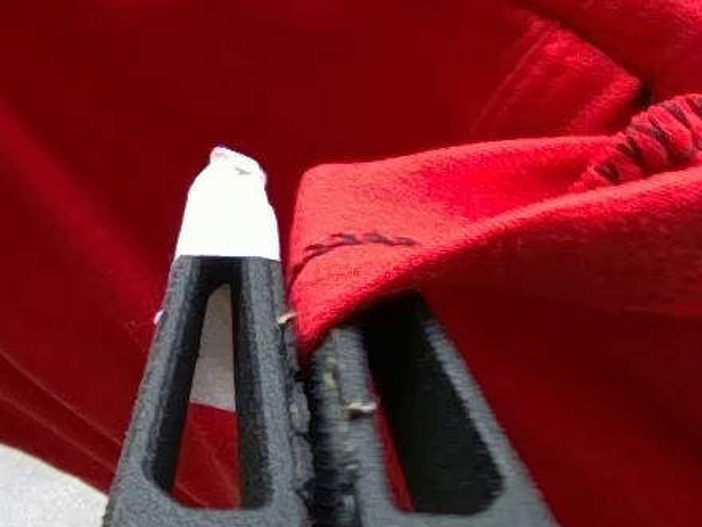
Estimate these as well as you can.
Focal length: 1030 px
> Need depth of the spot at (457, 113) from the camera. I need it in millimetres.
147 millimetres
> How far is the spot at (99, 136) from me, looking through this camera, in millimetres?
145 millimetres
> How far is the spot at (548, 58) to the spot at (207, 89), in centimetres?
4.7 centimetres
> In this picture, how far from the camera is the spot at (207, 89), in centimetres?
14.6 centimetres
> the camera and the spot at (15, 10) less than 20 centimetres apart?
Yes
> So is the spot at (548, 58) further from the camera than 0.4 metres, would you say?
No
